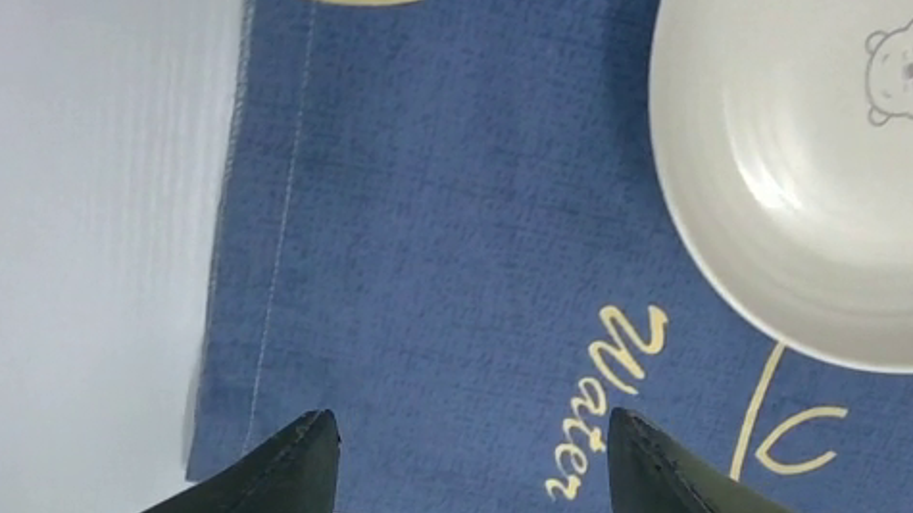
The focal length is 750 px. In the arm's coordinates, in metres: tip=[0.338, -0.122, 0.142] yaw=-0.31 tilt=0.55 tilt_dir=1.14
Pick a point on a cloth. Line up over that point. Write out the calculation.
Cloth: at (452, 266)
Spot straight below the gripper: (449, 278)
Offset right in the picture ~ 0.002 m
Offset up in the picture ~ 0.005 m
Picture right, in the arm's axes = (cos(yaw), sin(yaw)) = (cos(-0.31), sin(-0.31)) = (0.952, -0.305)
Picture up, in the arm's axes = (-sin(yaw), cos(yaw)) = (0.305, 0.952)
Move = offset right * picture right + offset up * picture up = 0.002 * (0.952, -0.305) + 0.005 * (0.305, 0.952) = (0.003, 0.004) m
Target = tip + move = (0.338, -0.122) + (0.003, 0.004) = (0.341, -0.118) m
Length of the move = sqrt(0.003**2 + 0.004**2) = 0.005 m
Lined up already (within 0.02 m)? 0.005 < 0.02, so yes
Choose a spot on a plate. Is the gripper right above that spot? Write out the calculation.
Plate: at (860, 81)
Spot straight below the gripper: (449, 278)
Offset right in the picture ~ 0.134 m
Offset up in the picture ~ 0.066 m
Picture right, in the arm's axes = (cos(yaw), sin(yaw)) = (cos(-0.31), sin(-0.31)) = (0.952, -0.305)
Picture up, in the arm's axes = (-sin(yaw), cos(yaw)) = (0.305, 0.952)
Move = offset right * picture right + offset up * picture up = 0.134 * (0.952, -0.305) + 0.066 * (0.305, 0.952) = (0.148, 0.022) m
Target = tip + move = (0.338, -0.122) + (0.148, 0.022) = (0.486, -0.100) m
Length of the move = sqrt(0.148**2 + 0.022**2) = 0.150 m
Lined up (within 0.02 m)? 0.150 >= 0.02, so no
